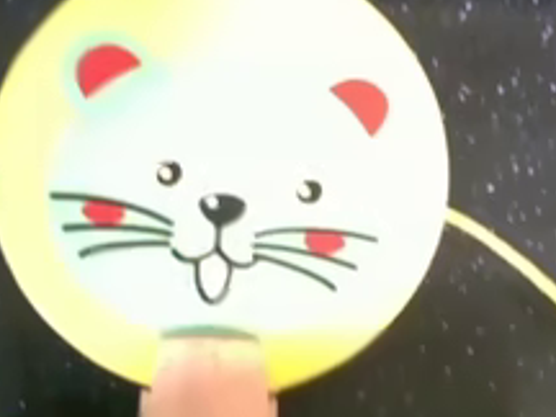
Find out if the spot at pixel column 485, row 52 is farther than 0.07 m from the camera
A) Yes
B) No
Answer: A) Yes
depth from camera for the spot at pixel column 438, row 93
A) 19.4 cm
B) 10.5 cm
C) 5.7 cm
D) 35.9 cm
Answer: B) 10.5 cm
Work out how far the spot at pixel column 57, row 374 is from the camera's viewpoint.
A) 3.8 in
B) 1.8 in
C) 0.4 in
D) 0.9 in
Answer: A) 3.8 in
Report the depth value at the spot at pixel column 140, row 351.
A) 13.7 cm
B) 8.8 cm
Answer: B) 8.8 cm
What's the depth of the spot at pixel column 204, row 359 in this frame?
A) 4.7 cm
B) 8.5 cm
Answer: B) 8.5 cm
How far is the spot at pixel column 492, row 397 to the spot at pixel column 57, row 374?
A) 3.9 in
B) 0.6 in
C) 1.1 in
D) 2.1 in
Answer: D) 2.1 in
